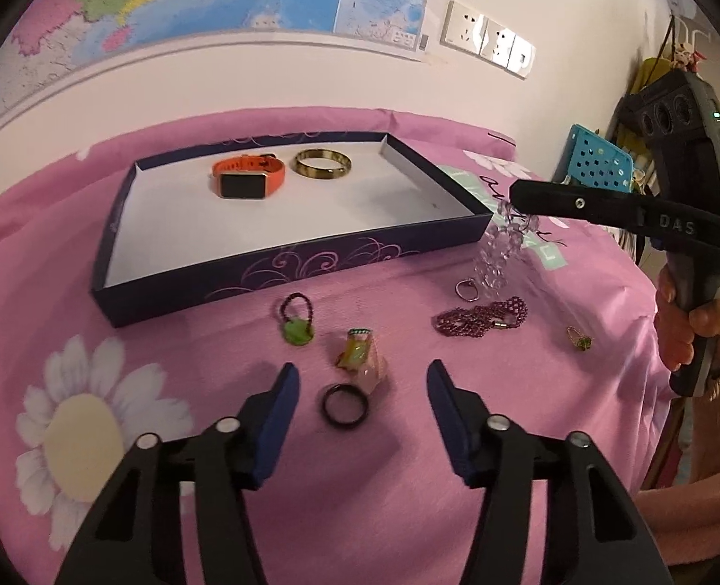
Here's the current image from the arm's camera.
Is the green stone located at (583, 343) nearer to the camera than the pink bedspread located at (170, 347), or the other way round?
The pink bedspread
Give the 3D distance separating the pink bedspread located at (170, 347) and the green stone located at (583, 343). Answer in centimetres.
28.1cm
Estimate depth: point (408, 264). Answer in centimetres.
20.8cm
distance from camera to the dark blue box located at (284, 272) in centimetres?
16.6cm
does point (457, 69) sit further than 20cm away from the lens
Yes
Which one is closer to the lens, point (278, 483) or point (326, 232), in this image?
Point (278, 483)
